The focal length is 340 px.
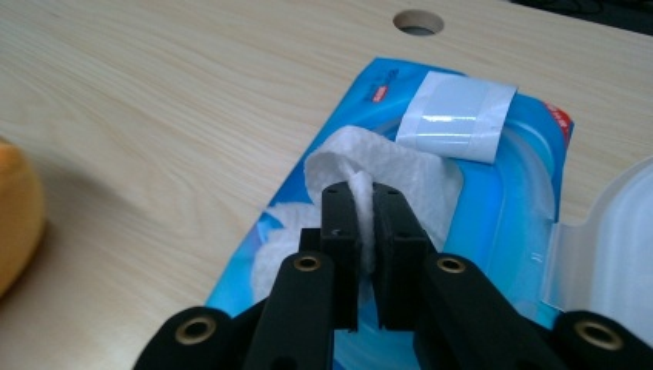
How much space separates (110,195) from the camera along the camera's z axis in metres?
0.213

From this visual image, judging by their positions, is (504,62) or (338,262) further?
(504,62)

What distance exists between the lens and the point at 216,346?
0.174 feet

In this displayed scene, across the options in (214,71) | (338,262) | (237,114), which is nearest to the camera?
(338,262)

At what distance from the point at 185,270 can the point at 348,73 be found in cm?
19.6

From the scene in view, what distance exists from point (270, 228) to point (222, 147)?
0.138m

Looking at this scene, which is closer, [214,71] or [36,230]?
[36,230]

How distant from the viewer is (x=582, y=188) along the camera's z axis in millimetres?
209

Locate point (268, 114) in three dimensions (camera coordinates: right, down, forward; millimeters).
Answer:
(-43, -54, 252)

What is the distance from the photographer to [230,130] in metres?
0.244

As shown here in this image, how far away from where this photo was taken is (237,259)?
115 millimetres

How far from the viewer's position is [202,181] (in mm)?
218

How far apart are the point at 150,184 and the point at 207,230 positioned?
5.6 centimetres

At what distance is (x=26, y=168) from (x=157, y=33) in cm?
21.5

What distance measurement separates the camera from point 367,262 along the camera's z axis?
8.8cm

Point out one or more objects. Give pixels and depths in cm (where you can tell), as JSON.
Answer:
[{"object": "blue soft plastic wipes pack", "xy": [530, 208]}, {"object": "white tissue sheet", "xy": [401, 174], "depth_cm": 12.0}]

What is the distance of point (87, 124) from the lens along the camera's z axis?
25.0 centimetres

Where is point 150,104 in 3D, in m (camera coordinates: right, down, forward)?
(-0.138, -0.065, 0.262)
